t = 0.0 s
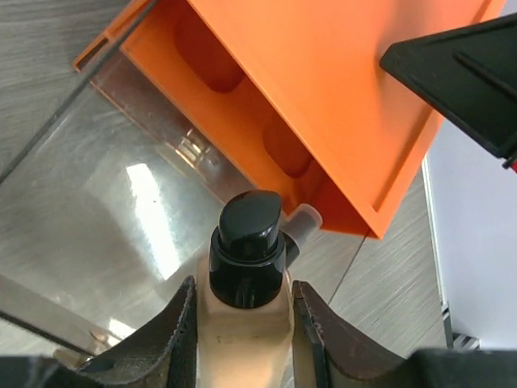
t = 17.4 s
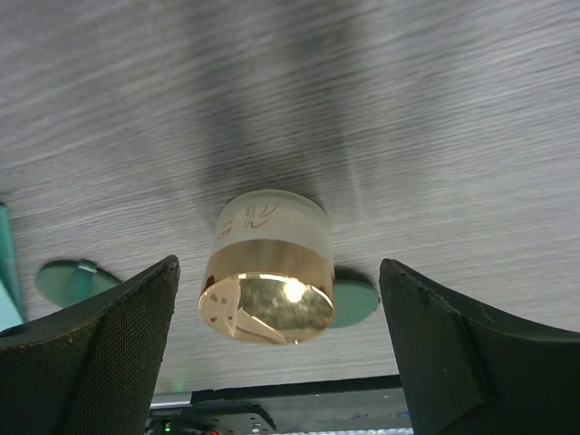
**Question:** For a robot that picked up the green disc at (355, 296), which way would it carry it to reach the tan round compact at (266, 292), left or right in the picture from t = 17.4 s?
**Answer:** Left.

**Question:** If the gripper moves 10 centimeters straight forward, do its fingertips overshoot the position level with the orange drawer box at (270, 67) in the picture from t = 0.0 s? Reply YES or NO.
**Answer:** YES.

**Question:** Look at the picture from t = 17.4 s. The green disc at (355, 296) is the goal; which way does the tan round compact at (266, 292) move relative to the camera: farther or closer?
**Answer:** Farther.

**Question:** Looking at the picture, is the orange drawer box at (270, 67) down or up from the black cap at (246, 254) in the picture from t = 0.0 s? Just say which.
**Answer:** Up.

